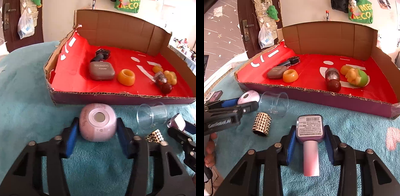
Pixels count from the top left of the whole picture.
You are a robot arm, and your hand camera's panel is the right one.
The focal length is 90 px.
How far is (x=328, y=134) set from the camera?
0.093m

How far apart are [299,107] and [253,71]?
18.9 centimetres

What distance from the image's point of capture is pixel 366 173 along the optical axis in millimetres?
39

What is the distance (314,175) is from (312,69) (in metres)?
0.231

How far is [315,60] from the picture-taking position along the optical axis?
0.949ft

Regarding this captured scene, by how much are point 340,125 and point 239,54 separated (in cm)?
91.2

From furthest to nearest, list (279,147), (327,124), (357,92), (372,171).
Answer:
1. (357,92)
2. (327,124)
3. (279,147)
4. (372,171)

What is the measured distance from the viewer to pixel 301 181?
7.3 cm

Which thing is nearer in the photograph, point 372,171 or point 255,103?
point 372,171

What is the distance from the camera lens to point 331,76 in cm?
16.6

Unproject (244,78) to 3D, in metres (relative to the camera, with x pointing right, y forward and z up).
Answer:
(-0.160, 0.216, 0.056)

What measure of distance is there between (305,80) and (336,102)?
101mm

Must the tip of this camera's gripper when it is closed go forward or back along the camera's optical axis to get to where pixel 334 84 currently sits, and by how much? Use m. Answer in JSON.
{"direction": "forward", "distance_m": 0.027}

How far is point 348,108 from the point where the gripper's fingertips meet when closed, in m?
0.068

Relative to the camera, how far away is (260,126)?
0.117 meters

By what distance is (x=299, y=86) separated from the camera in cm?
19.3

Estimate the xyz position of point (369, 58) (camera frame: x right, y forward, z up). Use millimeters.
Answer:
(238, 247, 149)

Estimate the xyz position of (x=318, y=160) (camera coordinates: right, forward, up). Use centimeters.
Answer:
(1.7, 8.5, -7.1)

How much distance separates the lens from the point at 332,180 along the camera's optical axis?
2.70 inches

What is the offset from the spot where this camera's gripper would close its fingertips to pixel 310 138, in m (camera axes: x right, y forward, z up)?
(-0.003, -0.027, 0.000)

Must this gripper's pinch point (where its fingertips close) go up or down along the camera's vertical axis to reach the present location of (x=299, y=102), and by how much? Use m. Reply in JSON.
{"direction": "up", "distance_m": 0.039}

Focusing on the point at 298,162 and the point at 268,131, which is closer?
the point at 298,162

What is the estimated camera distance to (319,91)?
0.114m

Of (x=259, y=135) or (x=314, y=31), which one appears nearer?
(x=259, y=135)

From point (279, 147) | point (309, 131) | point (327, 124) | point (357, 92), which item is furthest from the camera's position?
point (357, 92)

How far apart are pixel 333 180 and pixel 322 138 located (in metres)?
0.056

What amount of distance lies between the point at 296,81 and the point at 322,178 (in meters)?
0.188
